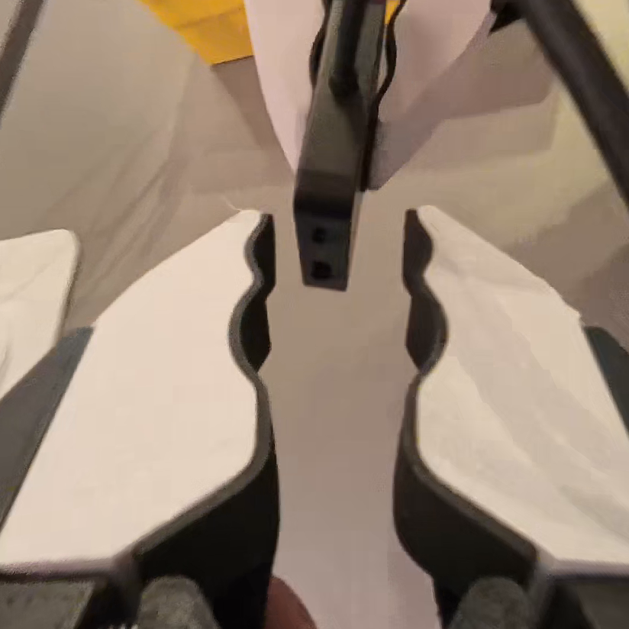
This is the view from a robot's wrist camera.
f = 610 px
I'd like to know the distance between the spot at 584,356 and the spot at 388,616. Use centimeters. approximately 25.0 cm
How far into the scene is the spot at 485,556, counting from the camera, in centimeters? approximately 6.8 cm
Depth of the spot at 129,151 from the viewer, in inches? approximately 20.0 in
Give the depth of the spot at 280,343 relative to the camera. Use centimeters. approximately 37.8 cm
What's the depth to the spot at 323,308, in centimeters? approximately 37.2 cm
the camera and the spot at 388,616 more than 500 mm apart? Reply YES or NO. NO
